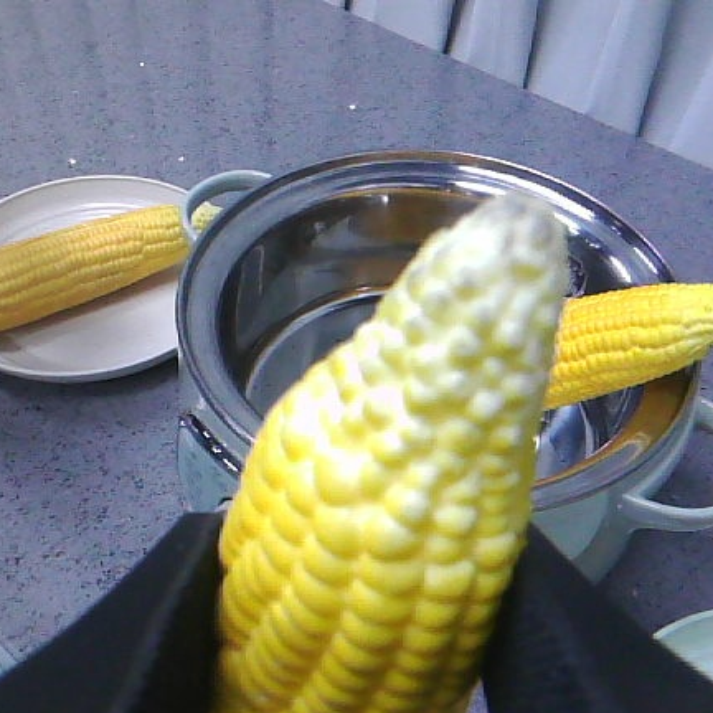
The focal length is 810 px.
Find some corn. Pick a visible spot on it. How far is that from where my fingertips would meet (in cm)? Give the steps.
Where the fingertips would meet: at (360, 572), depth: about 12.0 cm
Corn: at (378, 515), depth: about 9.5 cm
Forward = object depth - fingertip depth = 9.5 - 12.0 = -2.5 cm
Right of the fingertips: about 0.2 cm
Down from the fingertips: about -1.3 cm
Total distance = sqrt(forward^2 + right^2 + down^2) = sqrt((-2.5)^2 + 0.2^2 + (-1.3)^2) = 2.8 cm
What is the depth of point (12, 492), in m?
0.455
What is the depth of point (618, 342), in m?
0.346
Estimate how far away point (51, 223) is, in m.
0.592
